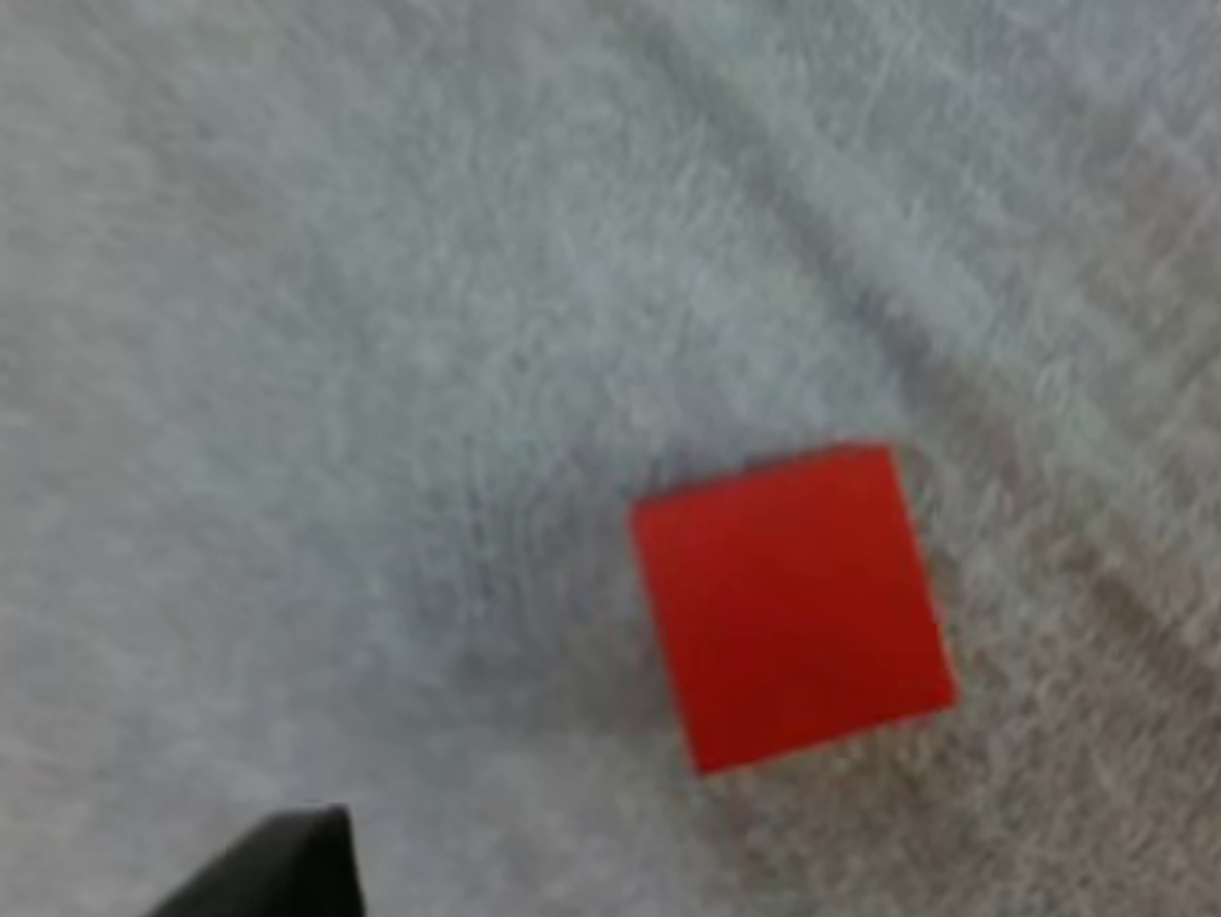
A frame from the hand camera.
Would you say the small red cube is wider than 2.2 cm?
Yes.
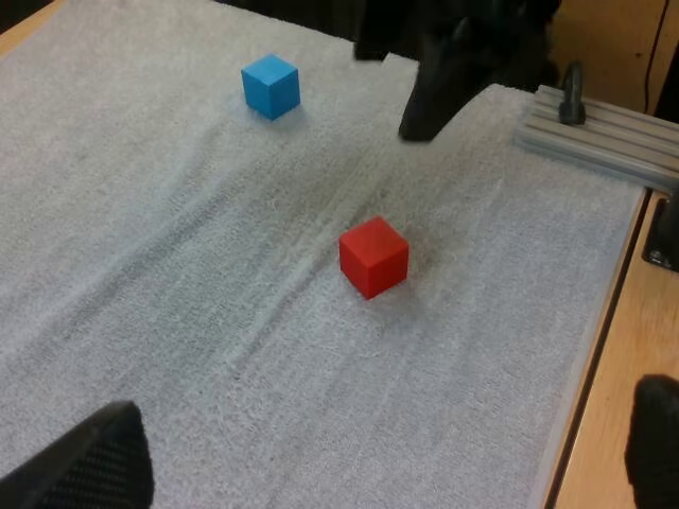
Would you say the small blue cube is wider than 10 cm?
No.
